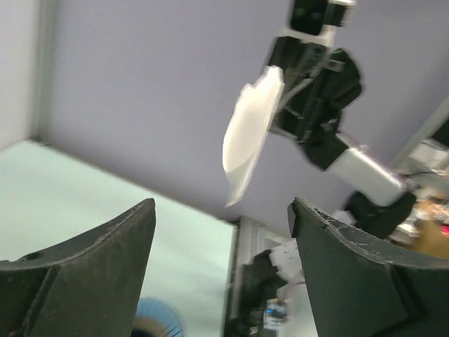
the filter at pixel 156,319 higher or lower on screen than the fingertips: lower
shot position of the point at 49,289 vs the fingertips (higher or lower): lower
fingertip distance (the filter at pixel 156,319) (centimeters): 33
